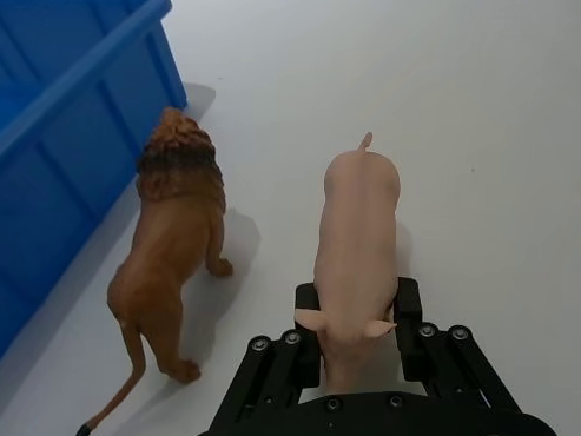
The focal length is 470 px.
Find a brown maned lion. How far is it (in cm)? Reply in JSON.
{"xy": [178, 237], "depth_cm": 17.2}
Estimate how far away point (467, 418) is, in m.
0.10
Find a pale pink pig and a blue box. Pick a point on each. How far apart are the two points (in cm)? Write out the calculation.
Pale pink pig: pixel (357, 215), depth ~ 16.7 cm
Blue box: pixel (74, 7), depth ~ 27.7 cm
Difference across the image ~ 20.3 cm
Depth difference = 27.7 - 16.7 = 11.0 cm
Straight-line distance = sqrt(difference across the image**2 + depth difference**2) = sqrt(20.3**2 + 11.0**2) = 23.1 cm
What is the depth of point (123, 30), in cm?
23.6
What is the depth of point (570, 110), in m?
0.28
